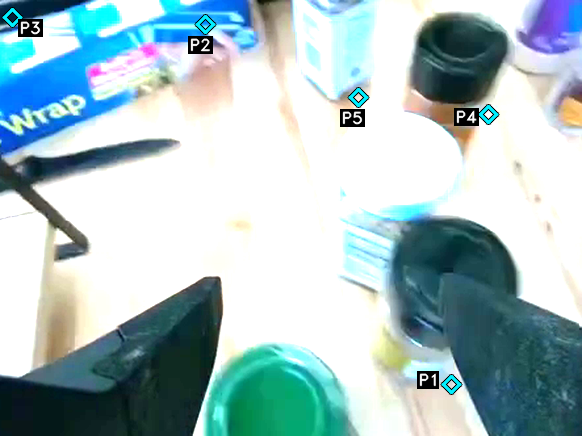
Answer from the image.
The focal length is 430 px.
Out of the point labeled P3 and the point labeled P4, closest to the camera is the point labeled P4.
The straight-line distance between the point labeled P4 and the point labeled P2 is 22 cm.
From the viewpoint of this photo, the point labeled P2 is 33 cm away.
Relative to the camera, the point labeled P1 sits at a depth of 22 cm.
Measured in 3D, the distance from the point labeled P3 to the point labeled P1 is 49 cm.
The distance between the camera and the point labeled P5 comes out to 33 cm.
